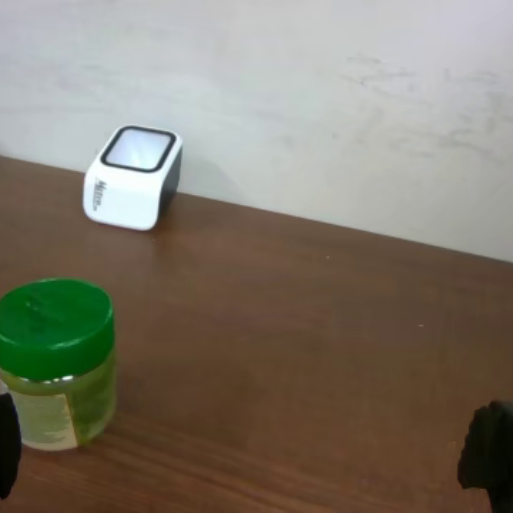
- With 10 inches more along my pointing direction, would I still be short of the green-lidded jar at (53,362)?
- no
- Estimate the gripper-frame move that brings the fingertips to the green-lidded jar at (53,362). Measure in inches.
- left 3.8 inches, down 3.1 inches and forward 4.8 inches
